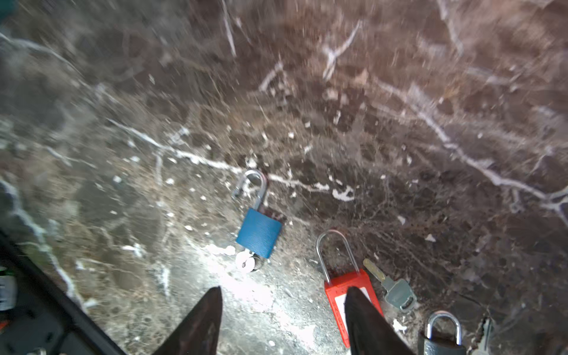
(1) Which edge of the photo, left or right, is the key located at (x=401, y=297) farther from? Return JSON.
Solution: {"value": "left"}
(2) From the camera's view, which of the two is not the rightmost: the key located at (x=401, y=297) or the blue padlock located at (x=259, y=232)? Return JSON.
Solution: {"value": "the blue padlock"}
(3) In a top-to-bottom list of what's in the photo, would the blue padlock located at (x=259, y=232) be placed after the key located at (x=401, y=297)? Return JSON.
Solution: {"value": "no"}
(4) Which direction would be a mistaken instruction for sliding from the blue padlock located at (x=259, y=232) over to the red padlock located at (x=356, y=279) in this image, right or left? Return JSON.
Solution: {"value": "left"}
